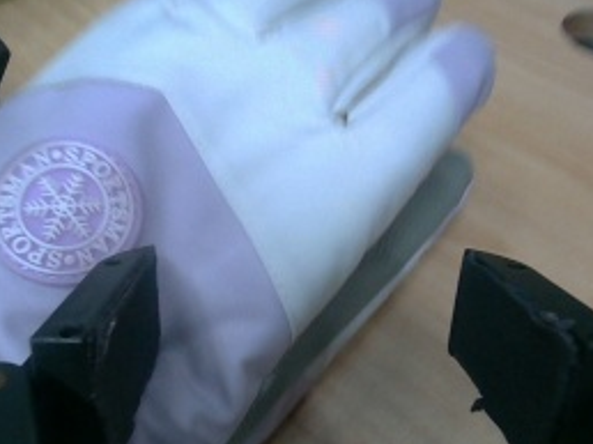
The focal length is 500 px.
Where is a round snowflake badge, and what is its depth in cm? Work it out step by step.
Pixel: (67, 208)
Endpoints: (1, 250), (123, 167)
Span in the image = √((123 − 1)² + (250 − 167)²) = 148 px
Actual span ≈ 2.3 cm
Depth = focal length × actual span ÷ span in the image = 500 × 2.3 ÷ 148 = 7.8 cm
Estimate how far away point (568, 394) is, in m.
0.067
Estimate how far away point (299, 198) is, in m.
0.089
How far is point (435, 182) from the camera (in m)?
0.164
